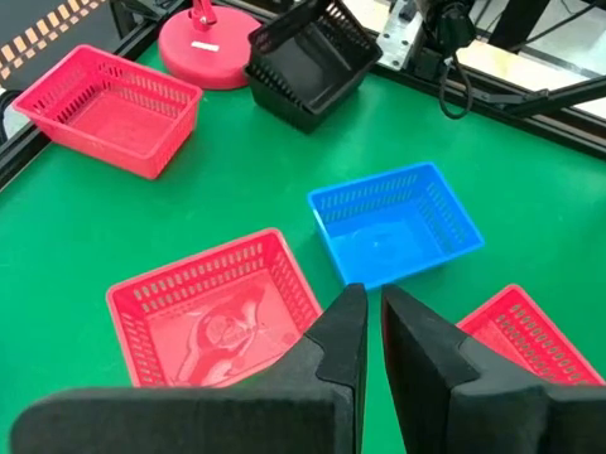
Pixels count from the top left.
Camera-to-red basket at (213,309) range? Report lengths in millimeters.
395 mm
How far is the red basket at (213,309) away from the spot at (320,114)? Report lengths in millimeters.
255 mm
Camera distance of the spot at (106,310)? Report lengths in millimeters.
390 mm
Would you say the spot at (255,331) or the spot at (235,30) is farther from the camera?
The spot at (235,30)
How far do you reckon the spot at (193,360) is from the spot at (383,259)? Report lengths in millimeters.
213 mm
How far from the camera would you say the spot at (383,259) is? Report lengths in millimeters.
438 mm
what depth is the spot at (559,264) at
Report lengths in millimeters.
455 mm
